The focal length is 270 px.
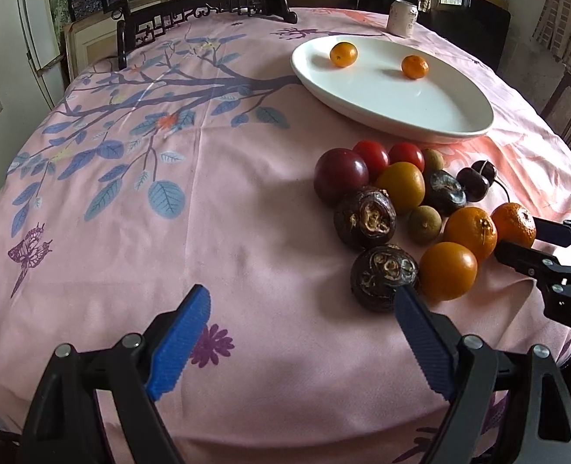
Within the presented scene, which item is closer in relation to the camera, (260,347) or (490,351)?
(490,351)

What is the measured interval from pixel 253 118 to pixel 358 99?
0.115 metres

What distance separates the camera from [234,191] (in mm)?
192

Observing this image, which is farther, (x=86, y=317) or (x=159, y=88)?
(x=159, y=88)

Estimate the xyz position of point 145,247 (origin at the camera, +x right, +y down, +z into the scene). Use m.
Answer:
(-0.096, 0.012, 0.165)

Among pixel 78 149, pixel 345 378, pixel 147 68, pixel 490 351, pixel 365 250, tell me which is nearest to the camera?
pixel 490 351

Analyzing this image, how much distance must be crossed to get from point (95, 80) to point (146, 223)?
39.5 centimetres

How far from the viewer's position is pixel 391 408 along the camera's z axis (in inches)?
4.34

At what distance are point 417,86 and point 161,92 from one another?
1.099ft

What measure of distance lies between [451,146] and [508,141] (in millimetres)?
115

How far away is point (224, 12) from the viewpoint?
43.0 cm

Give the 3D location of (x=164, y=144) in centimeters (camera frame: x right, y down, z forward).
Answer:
(-11.4, -7.9, 22.2)

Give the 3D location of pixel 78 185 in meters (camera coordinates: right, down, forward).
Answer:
(-0.200, -0.040, 0.198)

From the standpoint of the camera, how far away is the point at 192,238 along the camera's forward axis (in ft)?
0.558

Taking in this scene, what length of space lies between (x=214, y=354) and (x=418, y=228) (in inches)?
5.70

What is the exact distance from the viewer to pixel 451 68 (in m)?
0.282

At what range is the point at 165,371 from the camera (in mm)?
70

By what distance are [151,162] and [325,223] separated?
0.518 feet

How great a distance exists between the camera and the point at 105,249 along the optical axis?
16.3 centimetres

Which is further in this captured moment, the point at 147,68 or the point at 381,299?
the point at 147,68

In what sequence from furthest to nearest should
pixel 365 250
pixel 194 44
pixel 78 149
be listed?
1. pixel 194 44
2. pixel 78 149
3. pixel 365 250

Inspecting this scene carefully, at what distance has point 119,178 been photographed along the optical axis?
0.659 feet

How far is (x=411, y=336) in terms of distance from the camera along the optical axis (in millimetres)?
91
